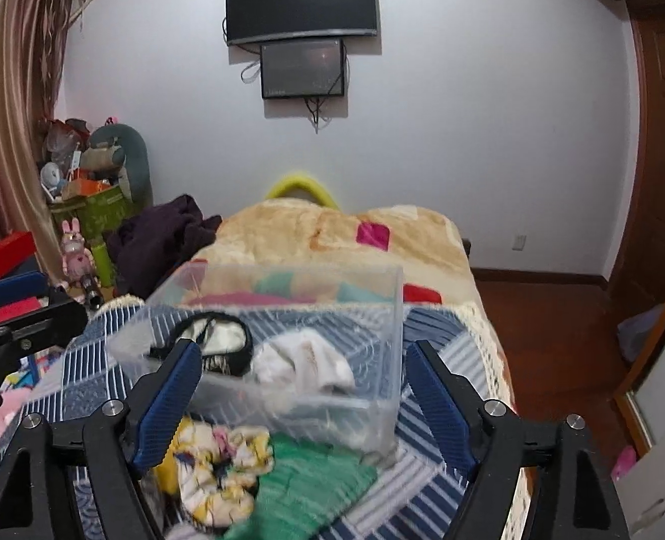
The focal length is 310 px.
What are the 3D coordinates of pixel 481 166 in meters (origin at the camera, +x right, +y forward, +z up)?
(0.766, 1.397, 0.516)

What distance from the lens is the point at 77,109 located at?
1.330m

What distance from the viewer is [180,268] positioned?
334mm

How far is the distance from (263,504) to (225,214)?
5.416 ft

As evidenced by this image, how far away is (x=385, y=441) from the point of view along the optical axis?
0.194 m

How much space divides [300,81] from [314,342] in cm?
134.2

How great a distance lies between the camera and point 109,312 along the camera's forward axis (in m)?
0.383

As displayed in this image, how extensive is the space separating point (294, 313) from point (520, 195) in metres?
1.582

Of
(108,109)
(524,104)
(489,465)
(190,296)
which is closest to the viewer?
(489,465)

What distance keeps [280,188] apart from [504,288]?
137.5cm

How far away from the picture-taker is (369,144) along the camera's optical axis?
4.621ft

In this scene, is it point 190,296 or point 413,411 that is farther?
point 190,296

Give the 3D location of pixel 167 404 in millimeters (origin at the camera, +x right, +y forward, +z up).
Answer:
(-47, 75, -40)

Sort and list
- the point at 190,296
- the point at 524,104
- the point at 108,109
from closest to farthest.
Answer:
the point at 190,296 → the point at 524,104 → the point at 108,109

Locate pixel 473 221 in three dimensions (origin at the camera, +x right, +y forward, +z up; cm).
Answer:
(76.2, 154.2, 25.5)

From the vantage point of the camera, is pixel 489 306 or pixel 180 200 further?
pixel 489 306

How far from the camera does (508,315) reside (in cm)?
139.8

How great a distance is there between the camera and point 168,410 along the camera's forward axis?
0.075 m

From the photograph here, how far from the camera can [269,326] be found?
0.346 meters

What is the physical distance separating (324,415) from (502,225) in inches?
66.17

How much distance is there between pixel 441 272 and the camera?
2.288 ft

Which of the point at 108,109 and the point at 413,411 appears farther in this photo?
the point at 108,109

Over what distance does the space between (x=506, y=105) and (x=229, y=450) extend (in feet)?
5.581
